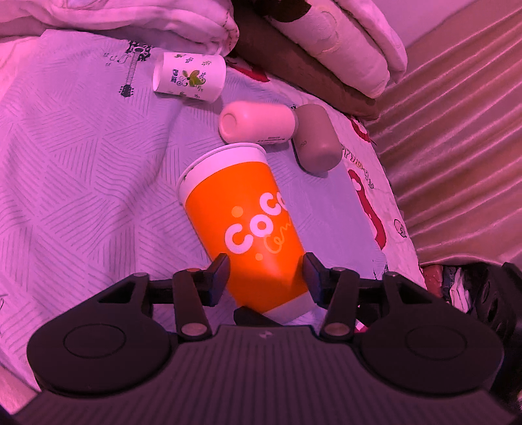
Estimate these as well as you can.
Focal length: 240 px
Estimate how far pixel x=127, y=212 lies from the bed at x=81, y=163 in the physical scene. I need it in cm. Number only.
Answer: 6.7
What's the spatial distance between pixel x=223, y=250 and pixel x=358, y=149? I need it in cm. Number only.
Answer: 67.8
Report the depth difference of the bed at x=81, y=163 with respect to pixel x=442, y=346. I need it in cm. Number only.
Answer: 12.8
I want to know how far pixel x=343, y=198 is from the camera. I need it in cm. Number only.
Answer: 45.8
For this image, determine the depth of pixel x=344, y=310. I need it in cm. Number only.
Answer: 7.0
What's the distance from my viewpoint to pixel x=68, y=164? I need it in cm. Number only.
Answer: 16.2
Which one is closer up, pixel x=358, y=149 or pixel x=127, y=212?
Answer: pixel x=127, y=212
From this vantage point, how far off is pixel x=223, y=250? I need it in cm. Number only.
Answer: 16.5
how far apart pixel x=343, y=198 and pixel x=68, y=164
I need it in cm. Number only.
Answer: 44.3
